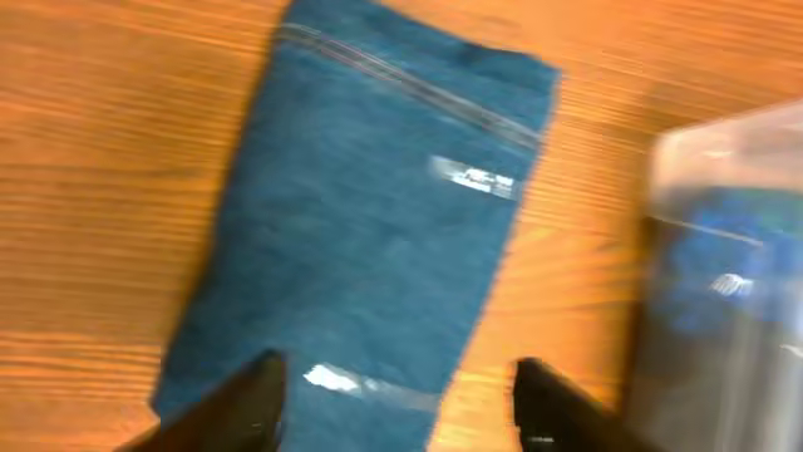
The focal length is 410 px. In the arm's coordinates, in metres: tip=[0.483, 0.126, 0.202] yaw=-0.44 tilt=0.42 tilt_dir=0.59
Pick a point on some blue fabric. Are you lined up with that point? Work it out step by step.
Blue fabric: at (360, 242)
Going straight down, the gripper lands at: (340, 252)
Error right in the picture ≈ 0.014 m
Error up in the picture ≈ 0.005 m
Picture right, in the arm's axes = (cos(yaw), sin(yaw)) = (cos(-0.44), sin(-0.44)) = (0.905, -0.426)
Picture up, in the arm's axes = (-sin(yaw), cos(yaw)) = (0.426, 0.905)
Move = error right × picture right + error up × picture up = 0.014 × (0.905, -0.426) + 0.005 × (0.426, 0.905) = (0.015, -0.001) m
Target = tip + move = (0.483, 0.126) + (0.015, -0.001) = (0.498, 0.125) m
Length of the move = √(0.015² + (-0.001)²) = 0.015 m
Lined up (within 0.02 m)? 0.015 < 0.02, so yes
